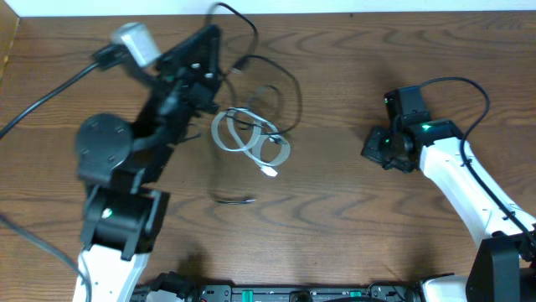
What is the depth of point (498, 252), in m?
0.411
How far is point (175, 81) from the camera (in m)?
0.419
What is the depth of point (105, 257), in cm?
41.4
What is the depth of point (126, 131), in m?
0.364
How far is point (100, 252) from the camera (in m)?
0.416
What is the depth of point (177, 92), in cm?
42.8
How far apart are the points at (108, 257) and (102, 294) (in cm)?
3.9
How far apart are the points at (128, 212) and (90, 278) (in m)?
0.079
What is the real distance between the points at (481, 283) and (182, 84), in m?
0.411
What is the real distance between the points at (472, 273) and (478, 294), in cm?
2.4
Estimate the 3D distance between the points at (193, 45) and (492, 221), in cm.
40.6
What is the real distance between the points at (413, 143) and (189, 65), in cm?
36.1
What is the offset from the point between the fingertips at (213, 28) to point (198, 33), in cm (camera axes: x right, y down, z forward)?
-1.7, 1.0, -0.8
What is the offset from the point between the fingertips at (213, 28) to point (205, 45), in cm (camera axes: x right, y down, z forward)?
-1.1, 2.0, 0.7
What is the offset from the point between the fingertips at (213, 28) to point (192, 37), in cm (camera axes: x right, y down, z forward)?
-2.4, 1.5, -1.1
